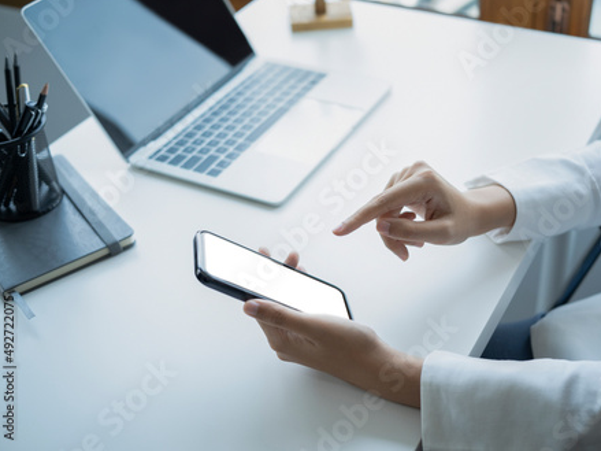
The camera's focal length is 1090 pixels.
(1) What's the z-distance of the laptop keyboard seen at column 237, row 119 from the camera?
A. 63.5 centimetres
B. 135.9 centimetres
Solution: B.
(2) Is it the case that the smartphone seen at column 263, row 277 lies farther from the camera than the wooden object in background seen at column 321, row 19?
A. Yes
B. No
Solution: B.
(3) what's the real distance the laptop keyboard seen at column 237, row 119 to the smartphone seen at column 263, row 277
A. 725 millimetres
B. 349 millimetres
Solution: B.
